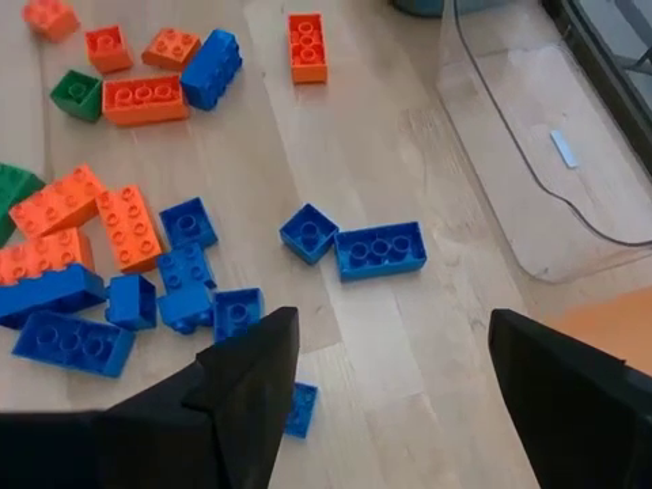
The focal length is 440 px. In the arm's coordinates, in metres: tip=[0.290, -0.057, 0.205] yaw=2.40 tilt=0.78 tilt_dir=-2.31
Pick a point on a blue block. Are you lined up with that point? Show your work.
Blue block: pixel (67, 341)
Spot straight below the gripper: (374, 401)
Gap right in the image ~ -0.204 m
Gap up in the image ~ 0.034 m
Image right, in the arm's axes = (cos(yaw), sin(yaw)) = (cos(2.40), sin(2.40)) = (-0.737, 0.675)
Image up, in the arm's axes = (-sin(yaw), cos(yaw)) = (-0.675, -0.737)
Move = gap right * image right + gap up * image up = -0.204 * (-0.737, 0.675) + 0.034 * (-0.675, -0.737) = (0.127, -0.163) m
Goal = tip + move = (0.290, -0.057) + (0.127, -0.163) = (0.417, -0.220) m
Length of the move = sqrt(0.127**2 + (-0.163)**2) = 0.207 m
Lined up (within 0.02 m)? 0.207 >= 0.02, so no
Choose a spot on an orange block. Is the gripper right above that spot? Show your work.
Orange block: pixel (128, 222)
Spot straight below the gripper: (374, 401)
Gap right in the image ~ -0.182 m
Gap up in the image ~ 0.121 m
Image right, in the arm's axes = (cos(yaw), sin(yaw)) = (cos(2.40), sin(2.40)) = (-0.737, 0.675)
Image up, in the arm's axes = (-sin(yaw), cos(yaw)) = (-0.675, -0.737)
Move = gap right * image right + gap up * image up = -0.182 * (-0.737, 0.675) + 0.121 * (-0.675, -0.737) = (0.052, -0.212) m
Goal = tip + move = (0.290, -0.057) + (0.052, -0.212) = (0.342, -0.269) m
Length of the move = sqrt(0.052**2 + (-0.212)**2) = 0.218 m
Lined up (within 0.02 m)? 0.218 >= 0.02, so no
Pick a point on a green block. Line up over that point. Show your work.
Green block: pixel (76, 94)
Spot straight below the gripper: (374, 401)
Gap right in the image ~ -0.250 m
Gap up in the image ~ 0.240 m
Image right, in the arm's axes = (cos(yaw), sin(yaw)) = (cos(2.40), sin(2.40)) = (-0.737, 0.675)
Image up, in the arm's axes = (-sin(yaw), cos(yaw)) = (-0.675, -0.737)
Move = gap right * image right + gap up * image up = -0.250 * (-0.737, 0.675) + 0.240 * (-0.675, -0.737) = (0.022, -0.346) m
Goal = tip + move = (0.290, -0.057) + (0.022, -0.346) = (0.312, -0.403) m
Length of the move = sqrt(0.022**2 + (-0.346)**2) = 0.347 m
Lined up to begin with (within 0.02 m)? 0.347 >= 0.02, so no
